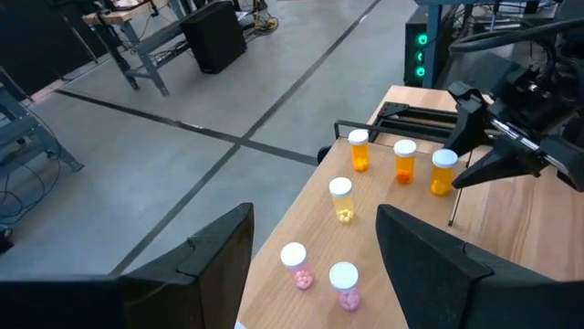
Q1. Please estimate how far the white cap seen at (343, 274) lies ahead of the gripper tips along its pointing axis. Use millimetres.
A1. 127 millimetres

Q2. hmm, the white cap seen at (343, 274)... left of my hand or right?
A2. right

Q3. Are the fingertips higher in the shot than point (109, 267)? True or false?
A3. true

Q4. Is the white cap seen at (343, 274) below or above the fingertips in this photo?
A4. below

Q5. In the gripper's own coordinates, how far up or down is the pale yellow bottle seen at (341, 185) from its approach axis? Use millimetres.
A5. 86 millimetres down

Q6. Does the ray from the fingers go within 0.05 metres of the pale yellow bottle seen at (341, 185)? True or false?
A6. false

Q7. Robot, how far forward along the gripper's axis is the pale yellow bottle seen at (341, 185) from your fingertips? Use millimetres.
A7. 227 millimetres

